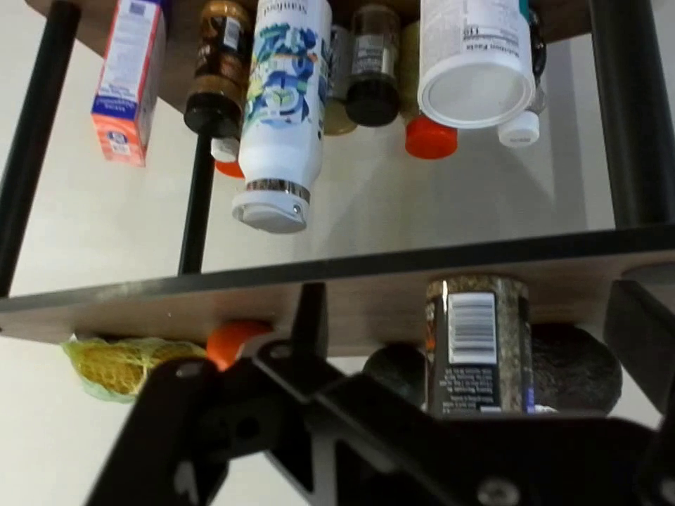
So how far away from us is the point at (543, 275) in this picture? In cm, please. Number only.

24.2

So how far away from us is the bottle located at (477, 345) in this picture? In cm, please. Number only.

23.2

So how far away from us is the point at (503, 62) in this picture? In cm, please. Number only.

41.6

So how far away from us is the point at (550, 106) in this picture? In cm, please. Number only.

65.8

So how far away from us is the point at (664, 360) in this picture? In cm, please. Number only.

12.4

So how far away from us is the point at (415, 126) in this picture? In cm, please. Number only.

51.8

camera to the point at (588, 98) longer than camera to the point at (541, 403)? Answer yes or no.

yes

